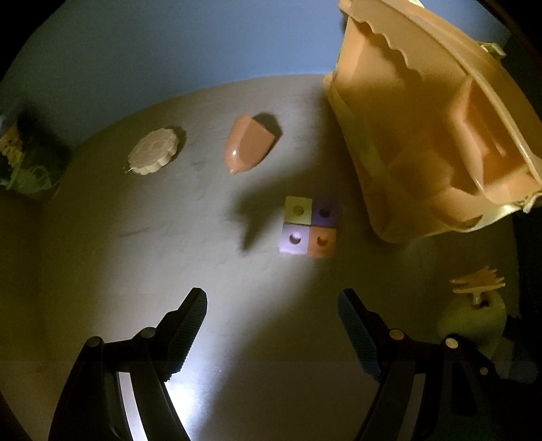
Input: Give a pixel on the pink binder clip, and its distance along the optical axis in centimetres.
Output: I can't find the pink binder clip in this picture.
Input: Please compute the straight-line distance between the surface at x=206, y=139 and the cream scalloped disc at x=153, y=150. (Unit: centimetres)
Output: approximately 6.1cm
